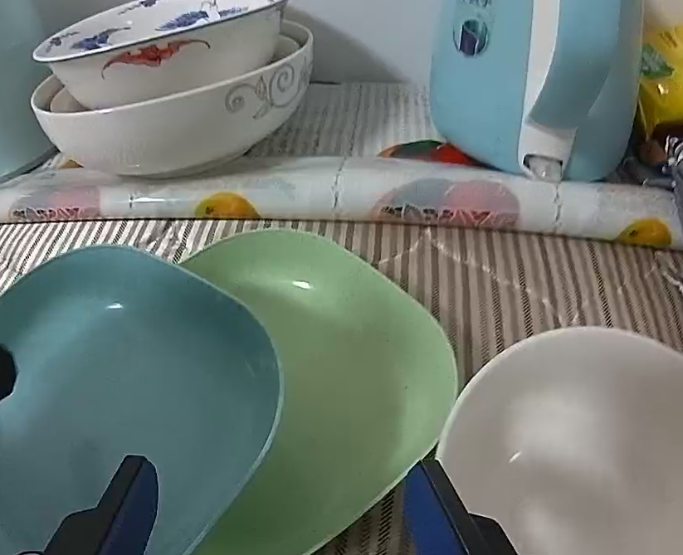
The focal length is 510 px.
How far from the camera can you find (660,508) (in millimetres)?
159

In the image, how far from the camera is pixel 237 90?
0.258 meters

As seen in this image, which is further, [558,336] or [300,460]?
[300,460]

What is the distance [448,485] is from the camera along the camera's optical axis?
0.097 m

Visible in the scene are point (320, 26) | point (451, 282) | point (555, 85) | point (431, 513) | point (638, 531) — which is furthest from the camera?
point (320, 26)

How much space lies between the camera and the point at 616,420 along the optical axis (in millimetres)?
169

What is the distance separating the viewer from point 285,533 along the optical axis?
0.532 feet

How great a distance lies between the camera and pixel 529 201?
0.871 ft

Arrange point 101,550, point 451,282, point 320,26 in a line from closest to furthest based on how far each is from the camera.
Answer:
point 101,550, point 451,282, point 320,26

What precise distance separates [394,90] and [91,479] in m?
0.366

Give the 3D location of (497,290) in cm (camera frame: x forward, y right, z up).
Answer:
(25.6, 8.1, -0.5)

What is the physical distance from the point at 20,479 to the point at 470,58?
0.315 meters

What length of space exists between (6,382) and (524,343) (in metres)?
0.175

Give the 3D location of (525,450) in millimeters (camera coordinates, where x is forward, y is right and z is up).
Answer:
(171, 69, -61)

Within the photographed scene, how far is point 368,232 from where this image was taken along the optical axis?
0.286 m

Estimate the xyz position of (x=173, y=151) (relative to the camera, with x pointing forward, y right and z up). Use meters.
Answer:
(0.274, -0.093, 0.074)

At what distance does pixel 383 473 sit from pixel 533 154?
203 mm

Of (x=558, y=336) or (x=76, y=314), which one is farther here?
(x=76, y=314)

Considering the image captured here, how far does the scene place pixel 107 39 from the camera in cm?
34.3

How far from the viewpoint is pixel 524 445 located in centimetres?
17.0

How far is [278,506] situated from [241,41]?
0.795 feet

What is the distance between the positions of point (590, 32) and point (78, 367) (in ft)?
0.854

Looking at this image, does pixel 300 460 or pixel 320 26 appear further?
pixel 320 26
